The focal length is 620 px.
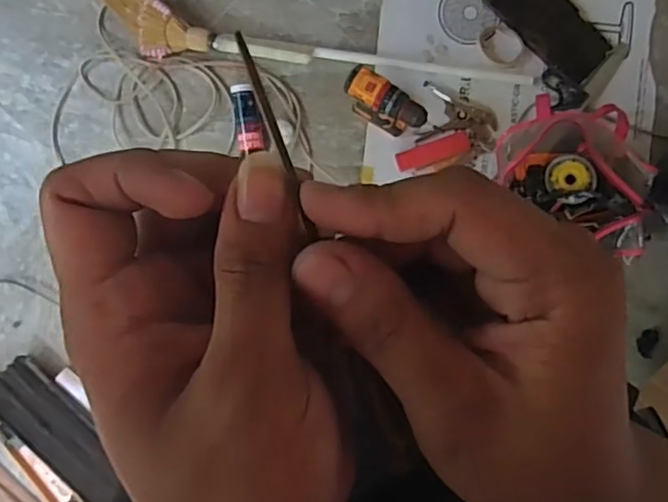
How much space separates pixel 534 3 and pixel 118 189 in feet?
4.00

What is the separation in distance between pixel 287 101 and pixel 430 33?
330mm

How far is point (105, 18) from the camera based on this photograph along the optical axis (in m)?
1.30

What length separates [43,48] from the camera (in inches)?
52.32

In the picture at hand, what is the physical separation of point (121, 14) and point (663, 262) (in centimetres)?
122.0

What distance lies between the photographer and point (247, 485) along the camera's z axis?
16.7 cm

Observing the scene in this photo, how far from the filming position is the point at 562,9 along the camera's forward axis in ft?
3.86

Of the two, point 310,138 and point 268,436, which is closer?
point 268,436

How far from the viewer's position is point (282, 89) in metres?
1.28

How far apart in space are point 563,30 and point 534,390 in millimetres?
1203

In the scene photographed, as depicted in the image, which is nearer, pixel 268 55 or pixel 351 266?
pixel 351 266

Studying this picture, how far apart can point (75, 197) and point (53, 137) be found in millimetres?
1285

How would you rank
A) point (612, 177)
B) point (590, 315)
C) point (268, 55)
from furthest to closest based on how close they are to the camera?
point (268, 55) → point (612, 177) → point (590, 315)

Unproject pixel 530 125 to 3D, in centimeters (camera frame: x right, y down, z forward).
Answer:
(36.1, -23.2, 109.1)

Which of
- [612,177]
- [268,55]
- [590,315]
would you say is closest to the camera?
[590,315]

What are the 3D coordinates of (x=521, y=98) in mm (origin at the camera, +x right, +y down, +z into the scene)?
(388, -315, 1222)

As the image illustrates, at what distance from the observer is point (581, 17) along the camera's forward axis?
3.917ft

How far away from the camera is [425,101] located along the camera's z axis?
124.5 centimetres

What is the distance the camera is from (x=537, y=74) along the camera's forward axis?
3.947 ft

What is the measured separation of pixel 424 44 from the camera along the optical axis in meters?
1.25

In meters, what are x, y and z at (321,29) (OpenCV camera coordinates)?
(-0.024, -0.462, 1.262)

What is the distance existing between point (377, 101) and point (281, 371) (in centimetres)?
92.9

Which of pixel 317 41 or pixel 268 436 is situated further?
pixel 317 41
